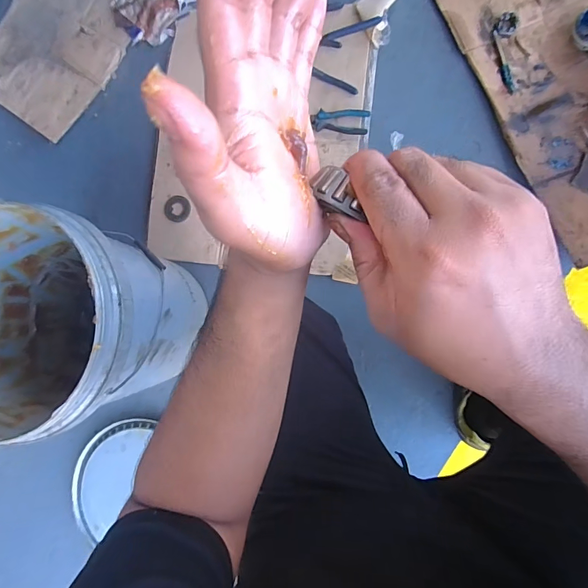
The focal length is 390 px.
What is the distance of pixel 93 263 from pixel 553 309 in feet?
1.568

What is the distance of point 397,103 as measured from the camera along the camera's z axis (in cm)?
81.4

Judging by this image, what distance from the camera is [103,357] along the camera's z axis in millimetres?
477

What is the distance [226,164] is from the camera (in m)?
0.145

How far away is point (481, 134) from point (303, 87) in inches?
26.68

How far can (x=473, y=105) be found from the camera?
2.534 ft

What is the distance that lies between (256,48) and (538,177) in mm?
714

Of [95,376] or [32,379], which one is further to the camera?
[32,379]

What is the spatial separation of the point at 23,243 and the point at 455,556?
707 millimetres

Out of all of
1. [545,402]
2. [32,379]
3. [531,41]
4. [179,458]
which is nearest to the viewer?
[545,402]

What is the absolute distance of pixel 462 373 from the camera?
18.3 cm

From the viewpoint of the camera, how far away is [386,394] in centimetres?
76.3

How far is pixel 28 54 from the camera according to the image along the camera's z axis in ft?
3.300

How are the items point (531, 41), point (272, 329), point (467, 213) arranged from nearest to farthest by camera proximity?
point (467, 213) < point (272, 329) < point (531, 41)

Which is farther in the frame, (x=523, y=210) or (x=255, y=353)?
(x=255, y=353)

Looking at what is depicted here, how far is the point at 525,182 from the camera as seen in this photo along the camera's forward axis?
736 mm

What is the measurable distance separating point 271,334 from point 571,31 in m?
0.928

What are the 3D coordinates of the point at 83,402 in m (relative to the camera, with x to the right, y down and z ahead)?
(-0.261, 0.135, 0.485)

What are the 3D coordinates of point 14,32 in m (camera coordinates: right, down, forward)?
(-0.713, -0.668, 0.997)

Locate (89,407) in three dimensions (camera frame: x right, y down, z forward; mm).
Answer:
(-261, 145, 498)

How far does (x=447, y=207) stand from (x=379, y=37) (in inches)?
33.10

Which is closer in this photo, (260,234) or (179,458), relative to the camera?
(260,234)

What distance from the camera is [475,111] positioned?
77.0 cm
